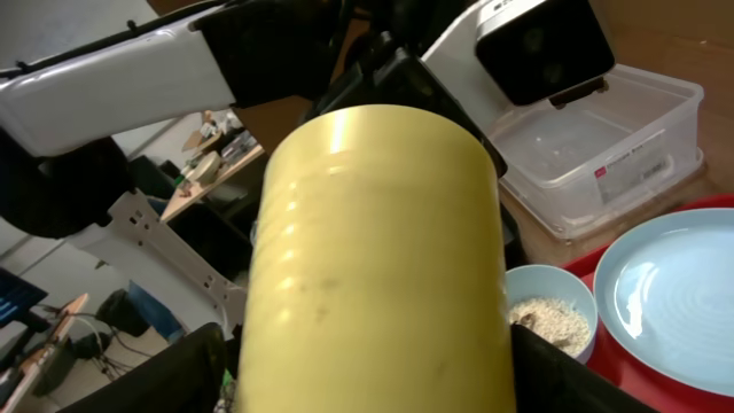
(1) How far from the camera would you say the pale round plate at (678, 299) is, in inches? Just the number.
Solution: 13.6
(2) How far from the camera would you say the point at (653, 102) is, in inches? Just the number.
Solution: 17.3
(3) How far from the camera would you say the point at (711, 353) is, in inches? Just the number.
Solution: 12.0
